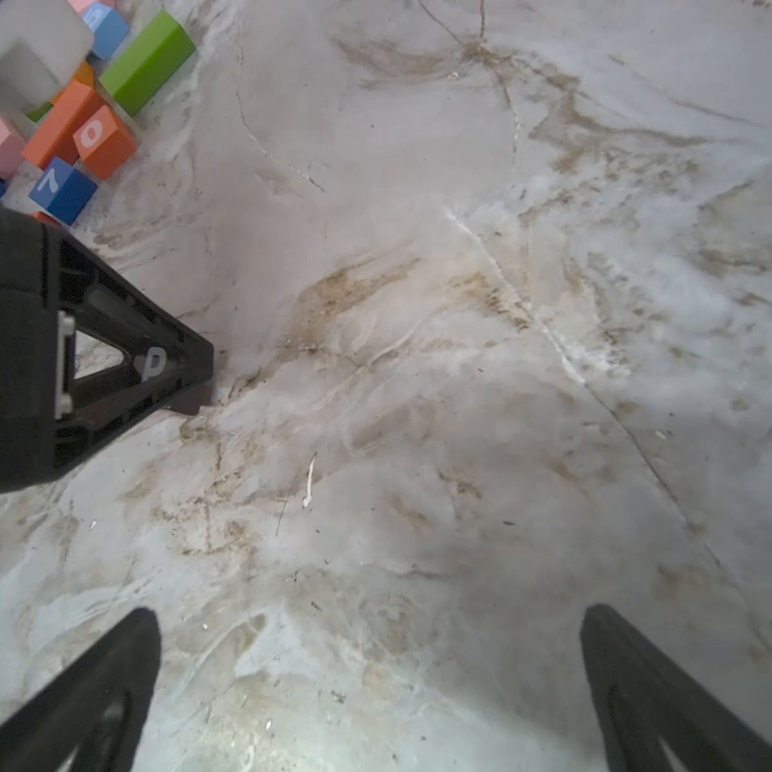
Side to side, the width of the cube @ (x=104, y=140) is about 32 millimeters.
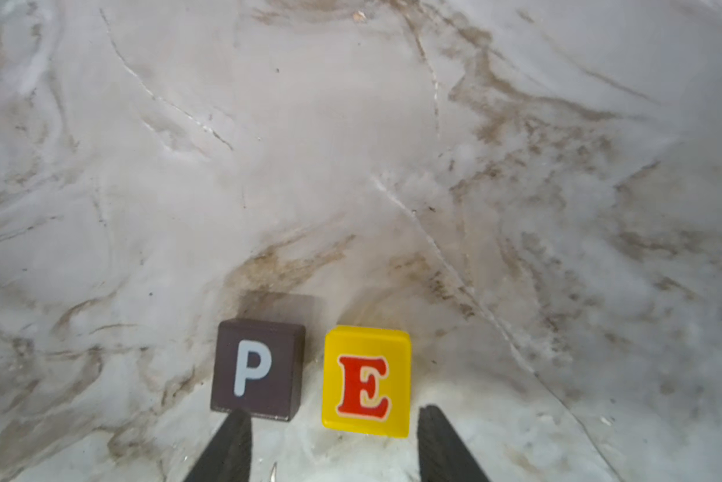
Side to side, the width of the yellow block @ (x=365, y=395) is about 28 millimeters.
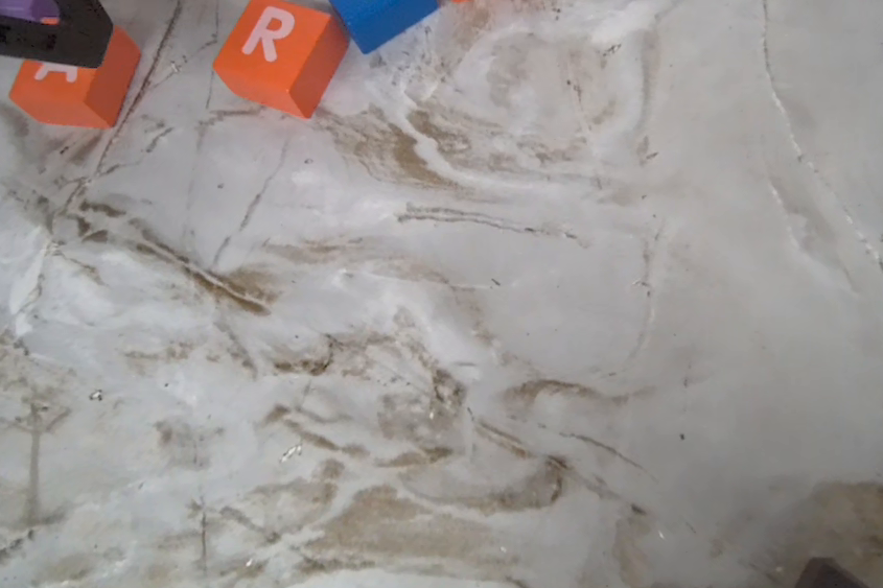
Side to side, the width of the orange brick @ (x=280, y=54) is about 33 millimeters.
